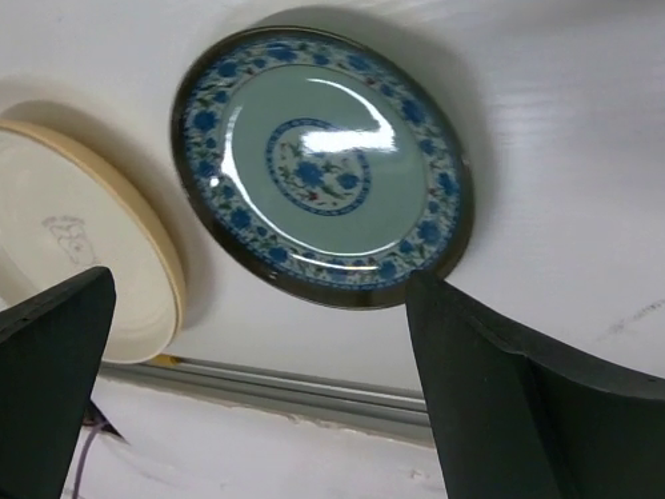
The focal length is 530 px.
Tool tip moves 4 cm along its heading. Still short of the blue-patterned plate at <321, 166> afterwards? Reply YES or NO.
YES.
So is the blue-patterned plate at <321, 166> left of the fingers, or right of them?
Right.
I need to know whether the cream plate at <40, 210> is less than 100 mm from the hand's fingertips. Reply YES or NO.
NO.
